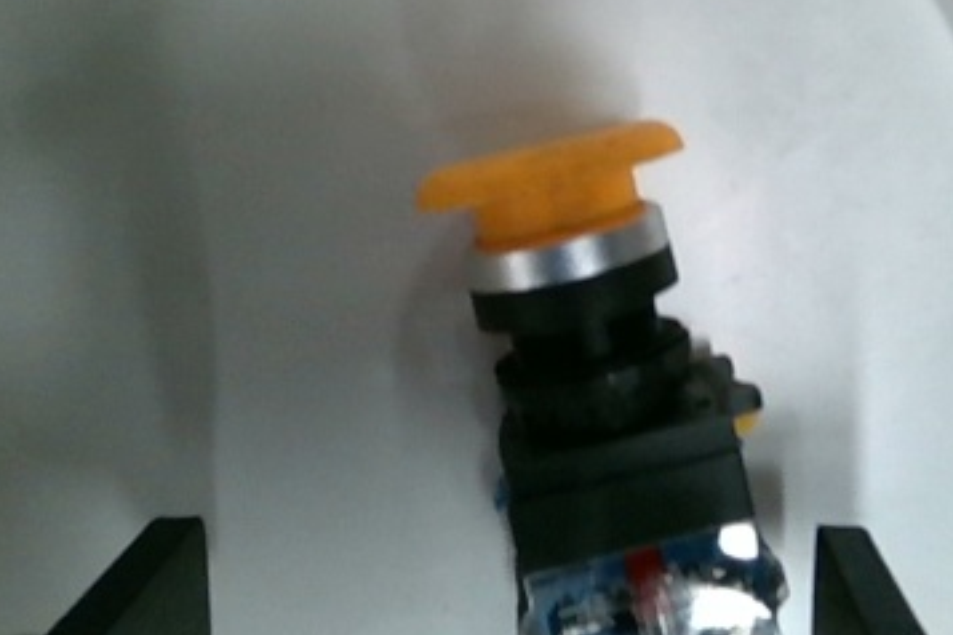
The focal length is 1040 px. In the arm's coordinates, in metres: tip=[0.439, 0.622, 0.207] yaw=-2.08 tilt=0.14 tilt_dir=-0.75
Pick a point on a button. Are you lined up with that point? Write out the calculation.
Button: pixel (596, 438)
Where the gripper would land: (520, 550)
Gap right in the picture ≈ 0.012 m
Gap up in the picture ≈ 0.022 m
Picture right, in the arm's axes = (cos(yaw), sin(yaw)) = (cos(-2.08), sin(-2.08)) = (-0.487, -0.873)
Picture up, in the arm's axes = (-sin(yaw), cos(yaw)) = (0.873, -0.487)
Move = gap right × picture right + gap up × picture up = 0.012 × (-0.487, -0.873) + 0.022 × (0.873, -0.487) = (0.013, -0.021) m
New position = tip + move = (0.439, 0.622) + (0.013, -0.021) = (0.452, 0.601) m
Distance to move = √(0.013² + (-0.021)²) = 0.025 m
Lined up (within 0.02 m)? 0.025 ≥ 0.02, so no
